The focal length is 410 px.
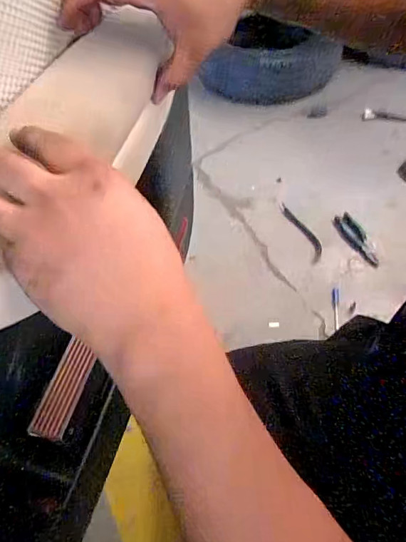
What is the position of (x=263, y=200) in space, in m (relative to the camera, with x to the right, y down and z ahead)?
(0.203, -0.234, 1.355)

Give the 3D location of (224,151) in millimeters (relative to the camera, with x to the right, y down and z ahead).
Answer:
(78, -441, 1500)

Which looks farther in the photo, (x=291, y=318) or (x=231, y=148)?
(x=231, y=148)

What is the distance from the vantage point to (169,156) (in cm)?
57.2

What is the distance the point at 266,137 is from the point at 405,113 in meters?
0.543

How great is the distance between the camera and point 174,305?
22.5 cm

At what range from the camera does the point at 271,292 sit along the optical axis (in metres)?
1.148

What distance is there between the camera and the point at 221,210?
1327mm

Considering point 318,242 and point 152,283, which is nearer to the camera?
point 152,283

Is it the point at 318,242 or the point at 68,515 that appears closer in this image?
the point at 68,515

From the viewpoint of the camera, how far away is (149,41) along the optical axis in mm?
365

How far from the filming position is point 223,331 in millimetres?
1053

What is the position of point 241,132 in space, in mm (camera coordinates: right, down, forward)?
(147, -535, 1567)

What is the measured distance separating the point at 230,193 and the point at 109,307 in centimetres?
119.4

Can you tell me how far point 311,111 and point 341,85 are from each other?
0.142 m

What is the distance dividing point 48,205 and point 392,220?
124.5 cm

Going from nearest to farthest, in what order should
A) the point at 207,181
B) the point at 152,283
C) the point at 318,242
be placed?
the point at 152,283 → the point at 318,242 → the point at 207,181

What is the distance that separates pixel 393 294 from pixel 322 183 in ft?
1.587

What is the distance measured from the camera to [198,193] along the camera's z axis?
4.460 feet

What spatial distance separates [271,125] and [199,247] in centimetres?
67.1

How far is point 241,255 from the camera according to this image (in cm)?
123.3

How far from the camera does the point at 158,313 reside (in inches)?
8.75

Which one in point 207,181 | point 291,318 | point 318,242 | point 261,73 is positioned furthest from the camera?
point 261,73
